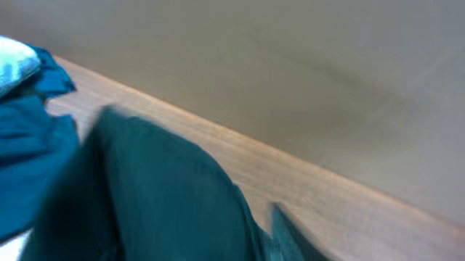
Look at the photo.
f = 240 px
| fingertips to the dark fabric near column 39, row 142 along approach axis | 7.8 in |
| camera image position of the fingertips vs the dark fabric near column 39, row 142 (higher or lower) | lower |
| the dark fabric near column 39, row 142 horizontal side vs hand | left |
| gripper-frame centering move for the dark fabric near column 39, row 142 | 10.0 in left, then 3.0 in down |
